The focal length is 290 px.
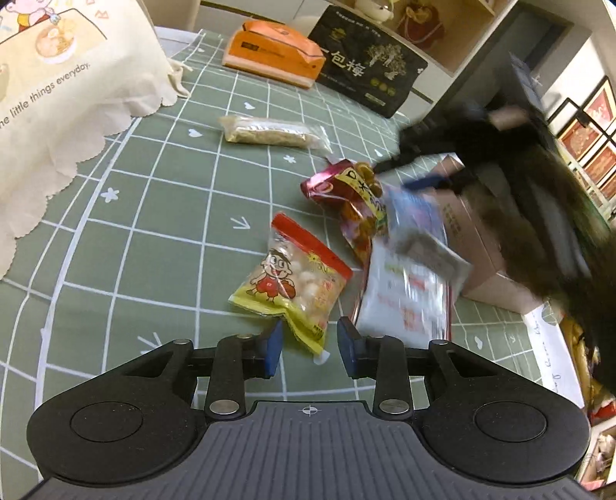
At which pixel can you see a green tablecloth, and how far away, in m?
[161, 215], 0.178 m

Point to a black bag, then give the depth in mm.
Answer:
[366,62], 468 mm

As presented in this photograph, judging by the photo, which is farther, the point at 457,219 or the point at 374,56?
the point at 374,56

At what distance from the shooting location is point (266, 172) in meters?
0.254

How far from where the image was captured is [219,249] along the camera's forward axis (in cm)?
18.6

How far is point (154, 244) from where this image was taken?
0.164 metres

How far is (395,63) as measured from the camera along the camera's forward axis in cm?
47.0

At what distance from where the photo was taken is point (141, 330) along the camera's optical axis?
13.2 centimetres

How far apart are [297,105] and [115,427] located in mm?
414

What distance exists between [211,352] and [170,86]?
30.2cm

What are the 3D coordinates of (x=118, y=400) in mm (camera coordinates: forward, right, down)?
(55, -48, 37)

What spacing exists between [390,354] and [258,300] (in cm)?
9.9

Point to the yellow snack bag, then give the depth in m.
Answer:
(292,287), 0.178 m

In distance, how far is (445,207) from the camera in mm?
357

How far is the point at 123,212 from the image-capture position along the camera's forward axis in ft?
0.539

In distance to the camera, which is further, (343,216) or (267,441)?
(343,216)

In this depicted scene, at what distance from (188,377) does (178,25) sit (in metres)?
1.204

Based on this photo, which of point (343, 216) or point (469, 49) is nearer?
point (343, 216)

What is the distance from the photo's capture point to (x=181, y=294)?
15.6cm

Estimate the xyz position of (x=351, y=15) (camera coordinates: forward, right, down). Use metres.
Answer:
(0.395, 0.081, -0.445)

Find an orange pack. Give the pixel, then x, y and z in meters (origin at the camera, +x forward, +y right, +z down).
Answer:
[273, 52], at (0.361, -0.053, -0.311)
